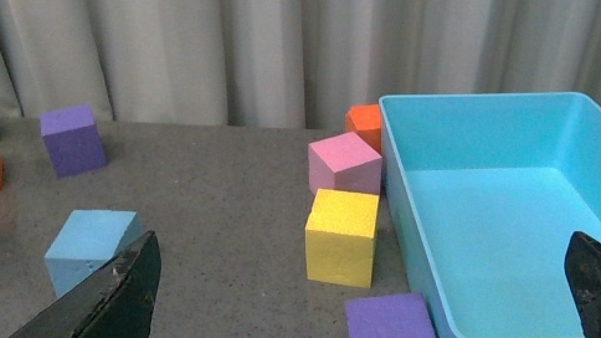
In the pointing direction, the distance still to close between the jaws and the blue block at (92, 236) is 24.3 centimetres.
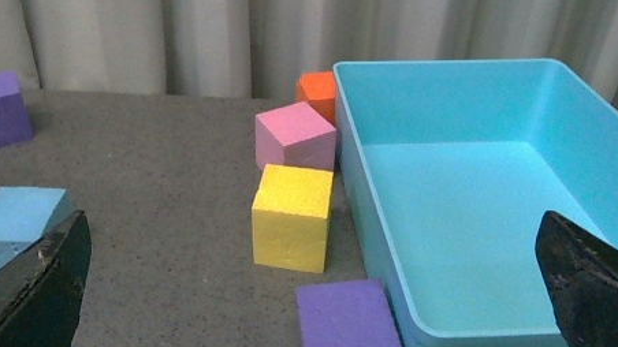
In the pointing direction, the distance still to close between the jaws and the blue block at (18, 216) is 24.3 centimetres.
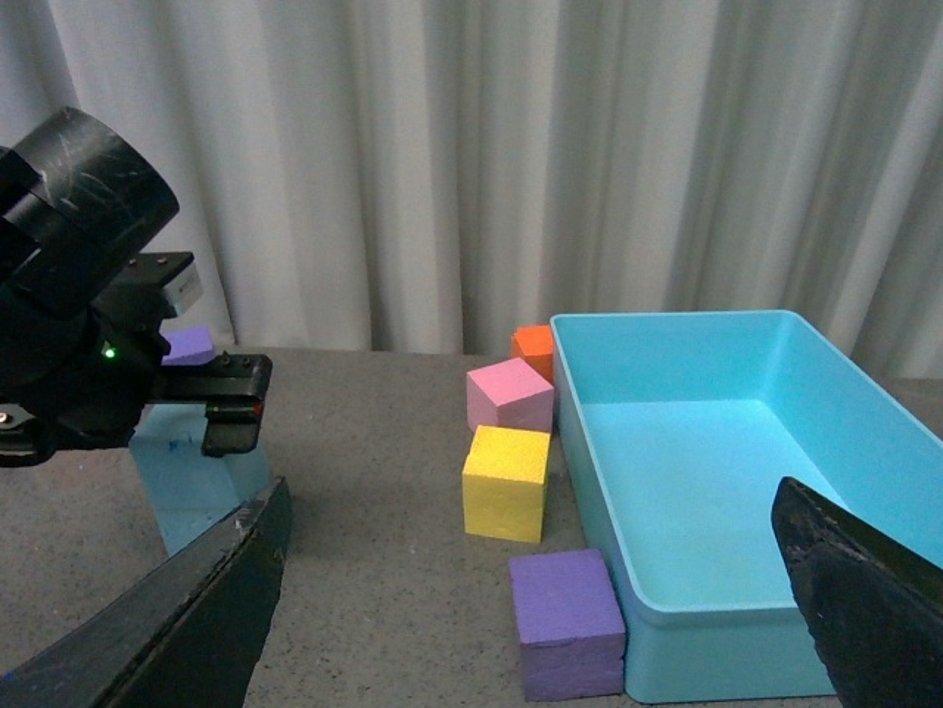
In the pointing direction, the distance still to close between the jaws and the blue block at (192, 487) is 21.3 centimetres.
